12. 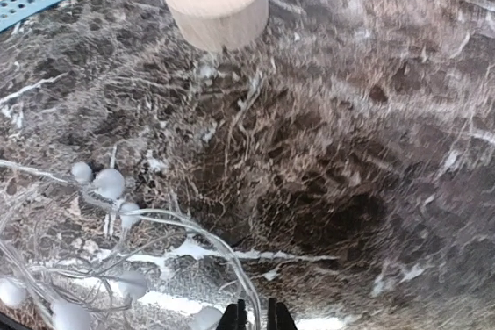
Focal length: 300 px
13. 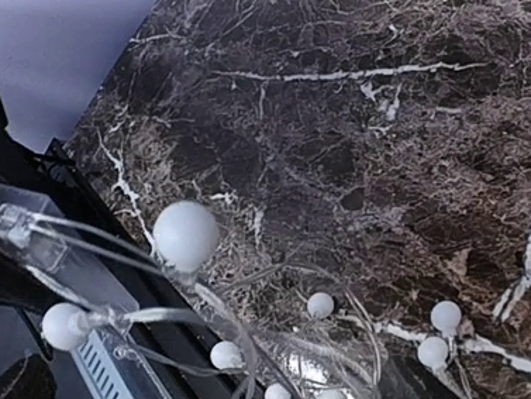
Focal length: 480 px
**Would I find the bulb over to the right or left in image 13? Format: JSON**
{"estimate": "left"}

